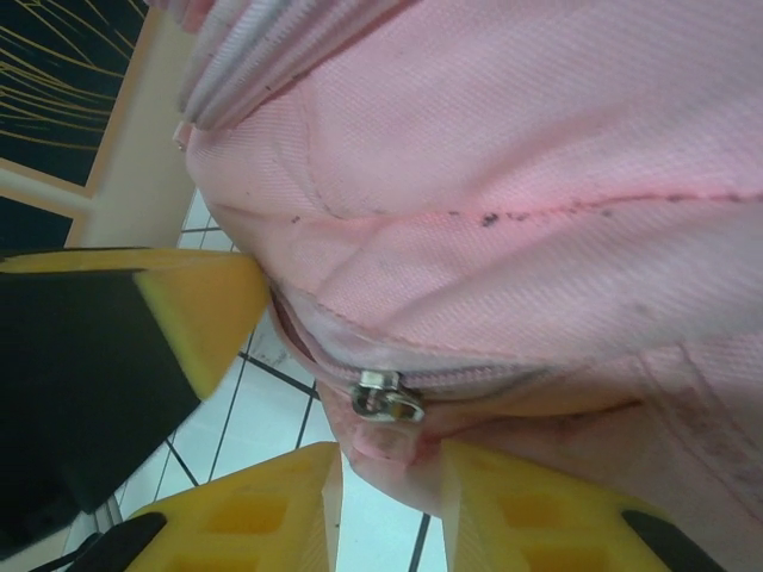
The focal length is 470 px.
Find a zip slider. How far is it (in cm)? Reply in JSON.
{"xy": [379, 396], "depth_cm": 9.3}
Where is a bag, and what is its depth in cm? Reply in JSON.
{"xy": [494, 203], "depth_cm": 6.8}
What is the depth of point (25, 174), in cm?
55.8
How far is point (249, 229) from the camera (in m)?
0.128
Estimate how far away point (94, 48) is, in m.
0.589
